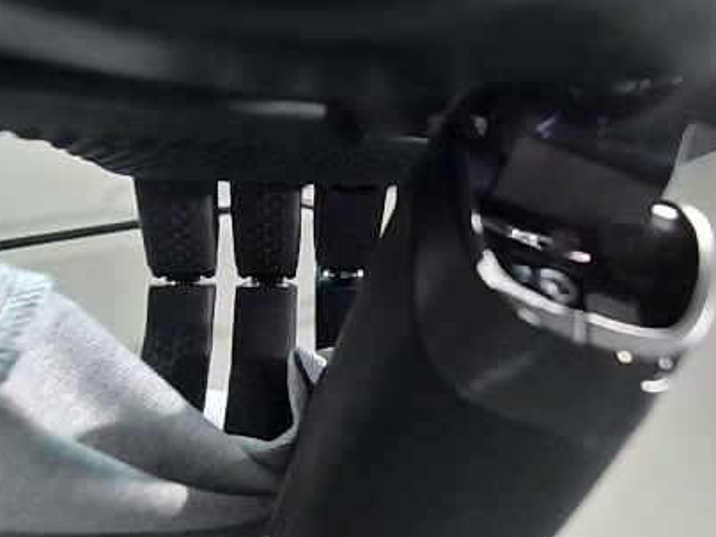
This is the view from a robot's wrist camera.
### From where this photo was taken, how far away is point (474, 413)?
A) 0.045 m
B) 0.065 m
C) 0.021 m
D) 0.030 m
B

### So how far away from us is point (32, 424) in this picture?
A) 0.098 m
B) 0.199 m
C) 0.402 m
A

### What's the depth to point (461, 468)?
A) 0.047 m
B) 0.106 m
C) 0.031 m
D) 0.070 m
D

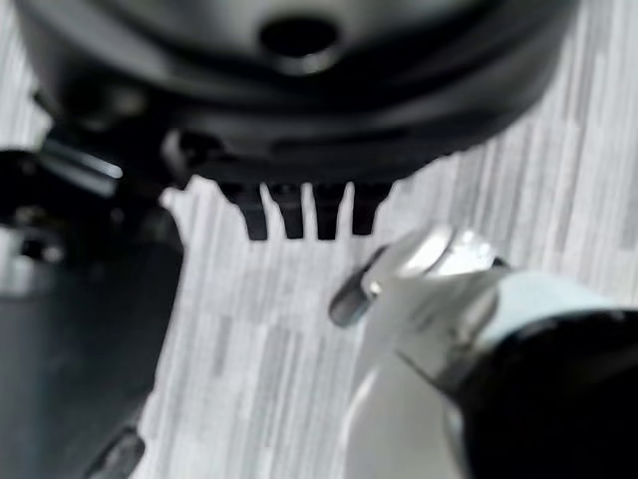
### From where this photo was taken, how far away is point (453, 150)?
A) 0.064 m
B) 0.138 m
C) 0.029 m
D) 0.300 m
A

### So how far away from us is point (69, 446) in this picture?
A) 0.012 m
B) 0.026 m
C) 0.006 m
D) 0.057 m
D

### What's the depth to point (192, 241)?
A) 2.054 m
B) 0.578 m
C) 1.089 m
B

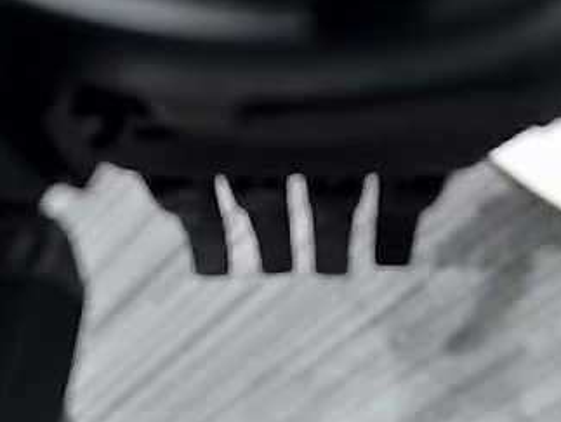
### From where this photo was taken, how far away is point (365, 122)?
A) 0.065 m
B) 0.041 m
A

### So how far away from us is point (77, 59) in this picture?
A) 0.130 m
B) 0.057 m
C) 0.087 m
B

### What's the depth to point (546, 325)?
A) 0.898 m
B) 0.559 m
B

